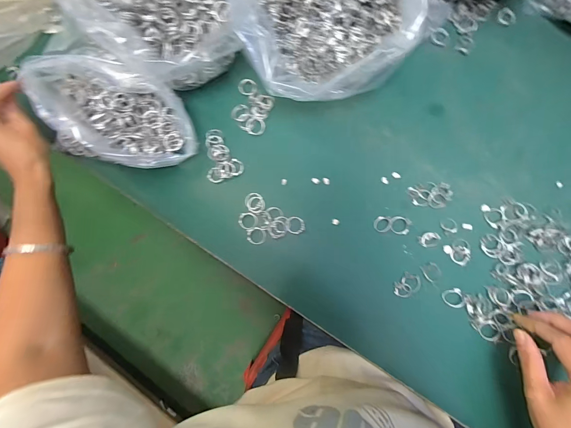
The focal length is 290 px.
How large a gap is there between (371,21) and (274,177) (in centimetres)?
21.2

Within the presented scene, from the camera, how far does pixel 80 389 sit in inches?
9.66

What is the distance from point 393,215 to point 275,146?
0.175 metres

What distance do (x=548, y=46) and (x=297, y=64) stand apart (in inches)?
12.76

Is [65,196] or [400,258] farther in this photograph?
[65,196]

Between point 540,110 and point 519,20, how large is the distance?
0.127 m

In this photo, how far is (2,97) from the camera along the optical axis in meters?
0.347

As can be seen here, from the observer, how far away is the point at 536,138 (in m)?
0.362

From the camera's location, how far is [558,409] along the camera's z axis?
247 millimetres

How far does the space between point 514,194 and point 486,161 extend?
1.97 inches

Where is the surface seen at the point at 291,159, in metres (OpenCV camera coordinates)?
(0.008, -0.072, 0.389)

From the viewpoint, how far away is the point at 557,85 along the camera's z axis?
368mm

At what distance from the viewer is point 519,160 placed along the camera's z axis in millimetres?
361

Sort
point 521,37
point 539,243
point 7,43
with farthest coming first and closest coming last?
point 7,43
point 521,37
point 539,243

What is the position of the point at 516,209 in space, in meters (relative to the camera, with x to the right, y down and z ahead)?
(0.275, -0.005, 0.349)

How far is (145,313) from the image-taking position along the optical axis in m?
1.085

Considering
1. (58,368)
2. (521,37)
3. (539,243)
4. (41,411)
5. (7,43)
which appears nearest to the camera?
(41,411)

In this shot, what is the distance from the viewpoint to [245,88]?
401mm

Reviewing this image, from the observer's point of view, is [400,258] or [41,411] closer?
[41,411]

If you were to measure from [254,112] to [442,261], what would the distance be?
0.301 m

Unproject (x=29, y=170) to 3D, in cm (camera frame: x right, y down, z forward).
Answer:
(-29.6, -5.1, 33.9)

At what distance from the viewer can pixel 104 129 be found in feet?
1.168

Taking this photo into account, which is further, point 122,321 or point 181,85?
point 122,321
